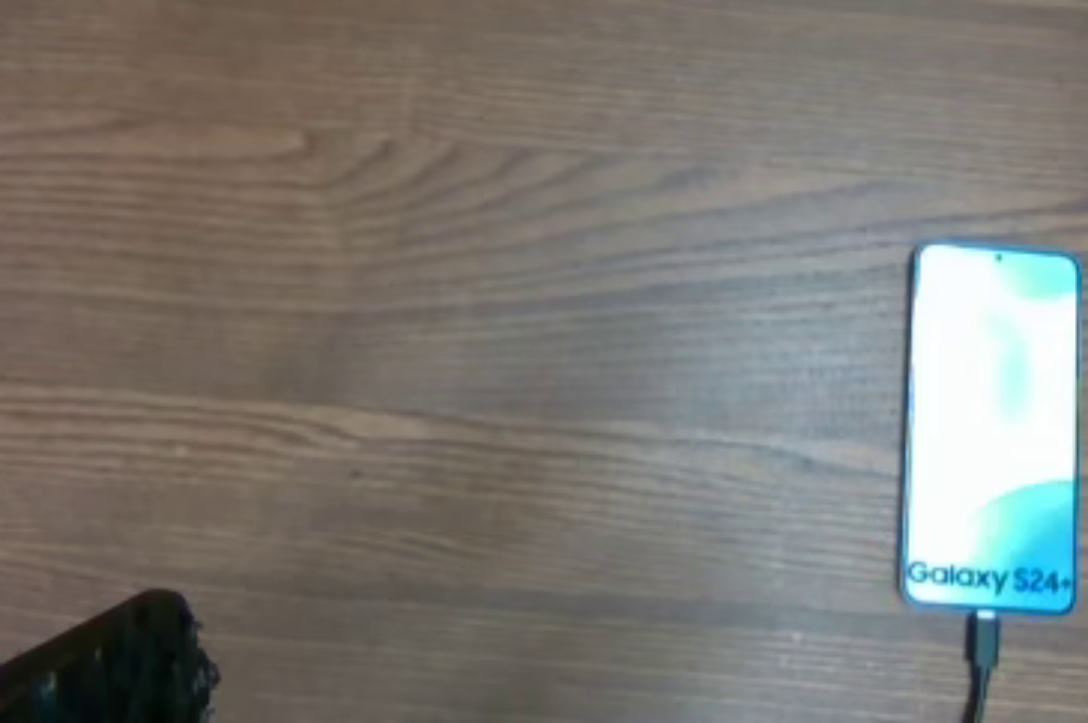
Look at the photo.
Prompt: Okay, and how long is the phone at (990, 458) (metres)? Just the number.
Response: 0.157

Prompt: Before the grasp: does the phone at (990, 458) fit within a 0.16 m grip aperture?
Response: yes

Prompt: How far away does the phone at (990, 458) sit from the point where this was shot (metres)? Just the number.
Response: 0.421

